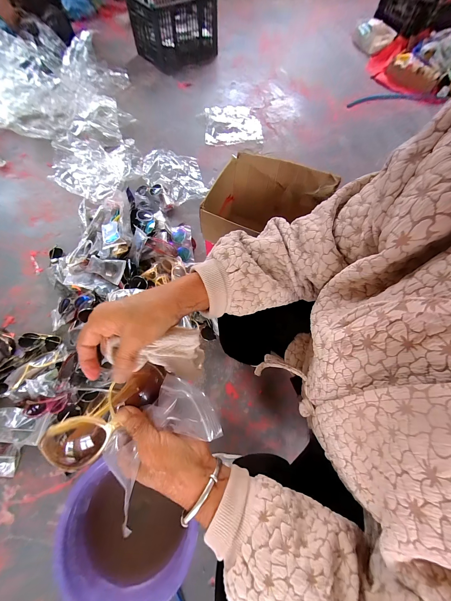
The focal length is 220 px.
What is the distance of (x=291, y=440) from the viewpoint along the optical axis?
63.7cm

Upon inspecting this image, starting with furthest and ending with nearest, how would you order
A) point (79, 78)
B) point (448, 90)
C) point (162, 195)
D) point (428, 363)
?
point (448, 90)
point (79, 78)
point (162, 195)
point (428, 363)

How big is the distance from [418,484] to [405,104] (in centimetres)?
243.9

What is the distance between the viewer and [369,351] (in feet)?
0.584

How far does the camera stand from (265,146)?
1.207m

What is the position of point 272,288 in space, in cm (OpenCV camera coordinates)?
(5.8, -1.4, 27.6)

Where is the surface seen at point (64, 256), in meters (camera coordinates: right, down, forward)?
(-0.616, -0.169, 0.861)

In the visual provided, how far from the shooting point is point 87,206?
0.932m

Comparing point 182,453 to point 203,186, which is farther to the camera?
point 203,186

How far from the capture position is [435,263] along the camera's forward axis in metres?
0.147

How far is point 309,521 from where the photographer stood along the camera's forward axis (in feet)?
0.723

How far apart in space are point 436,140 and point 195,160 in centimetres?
113.3

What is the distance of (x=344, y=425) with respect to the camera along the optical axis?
0.197 metres

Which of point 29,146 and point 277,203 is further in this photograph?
point 29,146

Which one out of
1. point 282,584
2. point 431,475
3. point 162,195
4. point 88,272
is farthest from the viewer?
point 162,195

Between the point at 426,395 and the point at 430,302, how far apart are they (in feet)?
0.189

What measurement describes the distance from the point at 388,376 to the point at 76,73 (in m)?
1.715

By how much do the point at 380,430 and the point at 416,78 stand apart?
2.682 metres

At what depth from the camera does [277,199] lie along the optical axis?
2.776ft

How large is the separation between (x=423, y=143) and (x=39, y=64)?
1.714 m

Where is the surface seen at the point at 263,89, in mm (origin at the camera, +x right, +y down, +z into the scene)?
(246, -1382, 1472)

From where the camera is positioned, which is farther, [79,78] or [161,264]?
[79,78]
